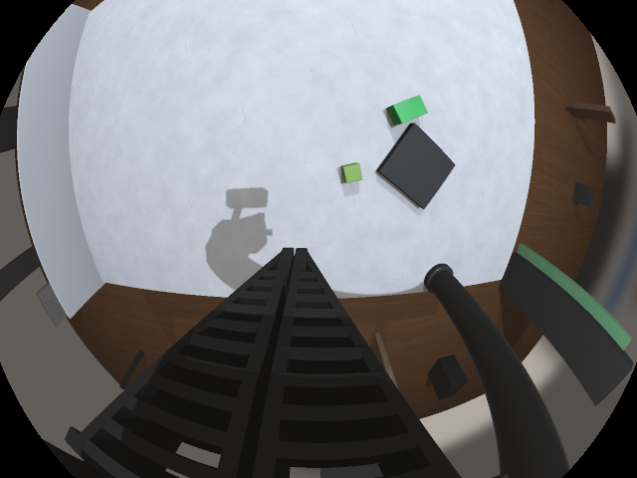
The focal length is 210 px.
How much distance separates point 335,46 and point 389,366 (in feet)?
5.200

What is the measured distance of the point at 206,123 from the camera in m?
0.351

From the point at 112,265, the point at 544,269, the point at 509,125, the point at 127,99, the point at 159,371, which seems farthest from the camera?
the point at 544,269

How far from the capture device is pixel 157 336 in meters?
1.508

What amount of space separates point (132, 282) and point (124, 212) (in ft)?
0.819

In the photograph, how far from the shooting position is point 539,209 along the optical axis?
111.7 cm

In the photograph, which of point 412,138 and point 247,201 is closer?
point 412,138

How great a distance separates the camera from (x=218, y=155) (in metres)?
0.382

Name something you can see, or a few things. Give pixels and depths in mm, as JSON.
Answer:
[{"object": "block", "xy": [407, 110], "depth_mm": 322}, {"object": "cube", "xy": [351, 172], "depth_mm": 379}, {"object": "box", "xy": [416, 165], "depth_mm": 384}]

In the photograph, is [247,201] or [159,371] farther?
[247,201]

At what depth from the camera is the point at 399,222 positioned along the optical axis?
1.503 ft

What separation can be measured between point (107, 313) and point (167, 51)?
8.604 ft

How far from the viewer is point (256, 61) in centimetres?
30.4

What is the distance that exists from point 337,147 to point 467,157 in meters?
0.318

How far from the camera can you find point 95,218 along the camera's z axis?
0.407 m

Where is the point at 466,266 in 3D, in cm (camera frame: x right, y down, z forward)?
(43.9, 8.1, 52.2)

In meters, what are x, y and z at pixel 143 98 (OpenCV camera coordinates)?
(-0.413, -0.333, 0.300)

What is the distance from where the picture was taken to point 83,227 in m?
0.414
